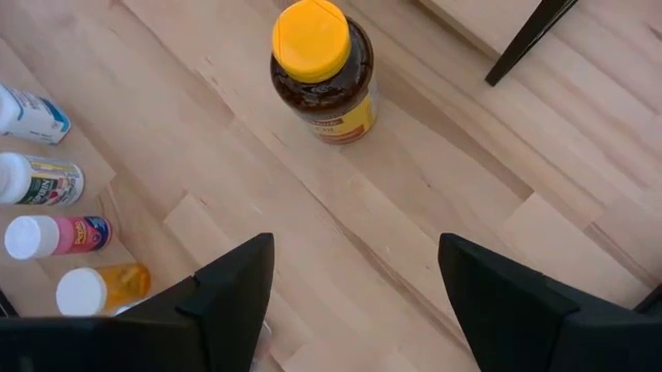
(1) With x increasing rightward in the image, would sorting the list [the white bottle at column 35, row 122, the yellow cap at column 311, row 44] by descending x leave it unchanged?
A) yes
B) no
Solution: B
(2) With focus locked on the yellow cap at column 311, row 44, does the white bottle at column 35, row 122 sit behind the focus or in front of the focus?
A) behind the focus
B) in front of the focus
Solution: A
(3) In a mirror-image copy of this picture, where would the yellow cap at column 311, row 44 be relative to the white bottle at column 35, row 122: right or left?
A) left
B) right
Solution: A
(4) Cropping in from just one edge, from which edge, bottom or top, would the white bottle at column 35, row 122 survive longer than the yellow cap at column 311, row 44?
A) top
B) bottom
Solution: A
